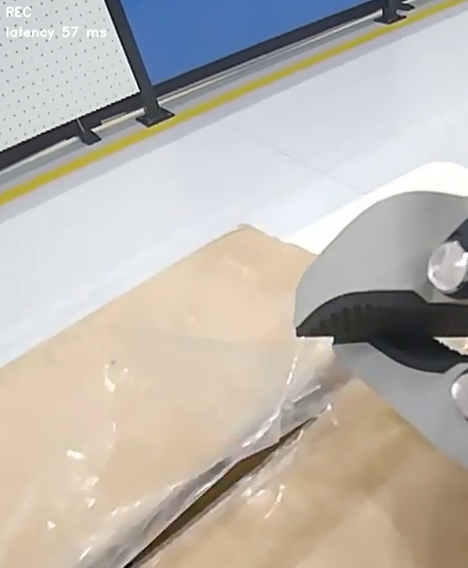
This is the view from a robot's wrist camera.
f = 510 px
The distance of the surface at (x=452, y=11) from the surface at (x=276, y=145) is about 1.5 m.
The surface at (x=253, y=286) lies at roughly 0.2 m from the camera.
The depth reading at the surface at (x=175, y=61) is 2.4 m.
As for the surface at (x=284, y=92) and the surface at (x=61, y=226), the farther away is the surface at (x=284, y=92).
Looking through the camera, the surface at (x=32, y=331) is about 1.5 m away.
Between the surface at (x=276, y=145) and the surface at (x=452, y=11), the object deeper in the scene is the surface at (x=452, y=11).
